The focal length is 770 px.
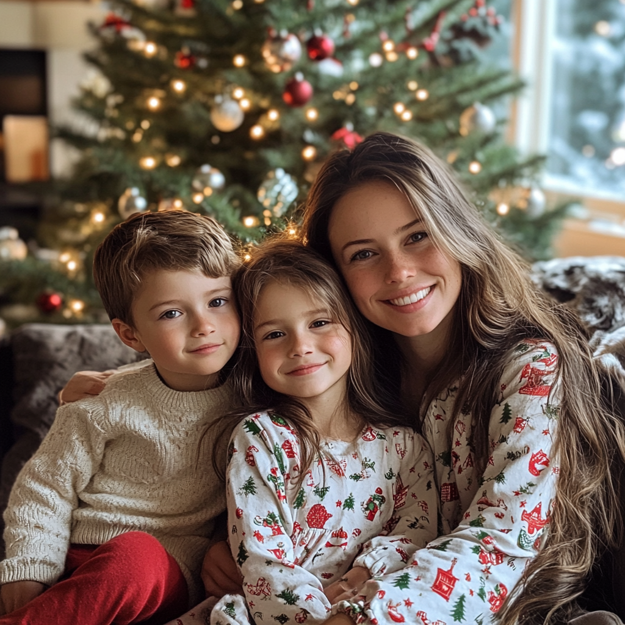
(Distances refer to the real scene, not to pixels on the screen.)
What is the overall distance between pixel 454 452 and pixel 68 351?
0.96 m

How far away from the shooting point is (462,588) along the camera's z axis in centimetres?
110

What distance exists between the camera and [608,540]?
4.24ft

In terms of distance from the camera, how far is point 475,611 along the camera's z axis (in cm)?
110

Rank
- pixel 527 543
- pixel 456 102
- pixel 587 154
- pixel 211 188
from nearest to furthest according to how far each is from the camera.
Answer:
pixel 527 543, pixel 211 188, pixel 456 102, pixel 587 154

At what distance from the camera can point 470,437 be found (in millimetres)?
1305

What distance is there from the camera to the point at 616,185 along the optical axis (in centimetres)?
342

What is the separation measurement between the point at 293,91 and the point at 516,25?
1.81 meters

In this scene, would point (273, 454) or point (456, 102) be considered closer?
point (273, 454)

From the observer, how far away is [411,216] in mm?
1312

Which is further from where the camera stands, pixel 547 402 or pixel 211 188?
pixel 211 188

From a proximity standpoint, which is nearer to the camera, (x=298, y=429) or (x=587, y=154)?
(x=298, y=429)

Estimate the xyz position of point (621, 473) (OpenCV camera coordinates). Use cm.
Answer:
(52, 27, 131)

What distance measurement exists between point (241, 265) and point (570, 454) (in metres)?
0.63

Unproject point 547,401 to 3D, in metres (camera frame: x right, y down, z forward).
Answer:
(0.37, 0.14, 1.23)

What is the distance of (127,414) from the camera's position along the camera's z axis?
1.35m

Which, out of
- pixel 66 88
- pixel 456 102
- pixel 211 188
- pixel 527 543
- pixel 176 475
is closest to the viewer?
pixel 527 543

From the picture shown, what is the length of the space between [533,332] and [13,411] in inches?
44.8

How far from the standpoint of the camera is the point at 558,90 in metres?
3.64

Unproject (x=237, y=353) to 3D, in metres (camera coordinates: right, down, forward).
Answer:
(-0.13, 0.07, 1.38)

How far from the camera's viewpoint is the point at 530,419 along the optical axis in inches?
47.5

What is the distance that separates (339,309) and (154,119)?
1580mm

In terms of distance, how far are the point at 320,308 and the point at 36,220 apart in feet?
12.7
